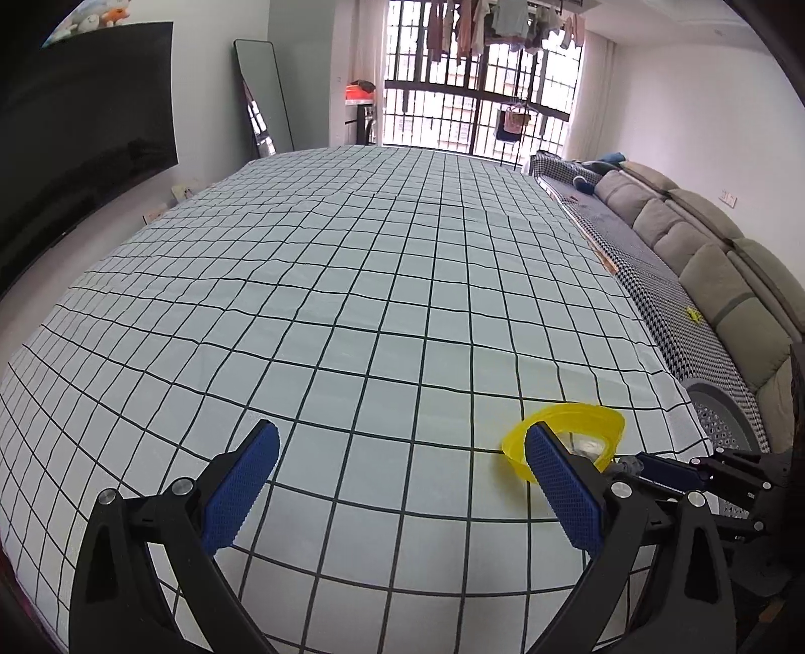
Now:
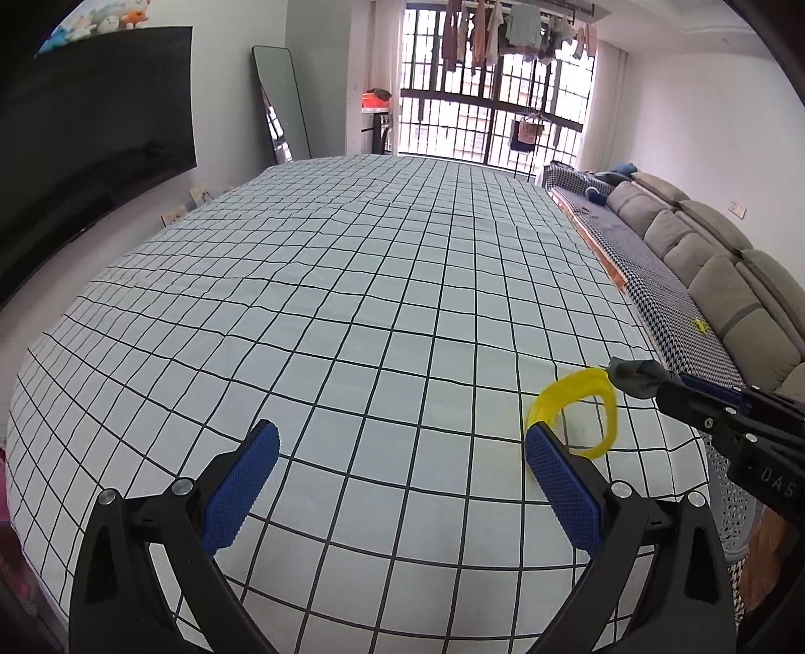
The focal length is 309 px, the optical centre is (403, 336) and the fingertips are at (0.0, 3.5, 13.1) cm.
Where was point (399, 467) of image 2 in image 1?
[392, 488]
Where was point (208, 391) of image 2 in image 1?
[182, 406]
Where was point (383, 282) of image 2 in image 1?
[368, 278]
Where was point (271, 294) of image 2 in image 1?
[248, 295]
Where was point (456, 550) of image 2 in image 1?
[459, 573]
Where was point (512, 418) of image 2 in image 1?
[513, 427]
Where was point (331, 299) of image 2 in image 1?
[312, 299]
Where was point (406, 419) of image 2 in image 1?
[398, 434]
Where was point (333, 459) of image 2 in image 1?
[319, 484]
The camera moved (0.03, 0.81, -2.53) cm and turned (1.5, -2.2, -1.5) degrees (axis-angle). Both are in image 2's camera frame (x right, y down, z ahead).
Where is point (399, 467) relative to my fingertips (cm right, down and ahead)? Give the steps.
In image 1: (392, 488)
Lens distortion: too large to triangulate
Depth by eye ~ 18.8 cm
Right of the camera ~ -0.3 cm
Down from the camera ~ 8.5 cm
From the fingertips = (right, down, depth) - fingertips = (-0.3, 8.5, 18.8) - (0.0, 3.5, 13.1) = (-0.3, 5.0, 5.7) cm
Between the fingers? no
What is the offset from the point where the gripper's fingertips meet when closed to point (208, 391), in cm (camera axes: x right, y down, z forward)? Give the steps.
In image 1: (182, 406)
Lens distortion: too large to triangulate
Depth by eye ~ 21.5 cm
Right of the camera ~ -16.1 cm
Down from the camera ~ 4.6 cm
From the fingertips = (right, down, depth) - fingertips = (-16.1, 4.6, 21.5) - (0.0, 3.5, 13.1) = (-16.1, 1.1, 8.4) cm
Between the fingers? no
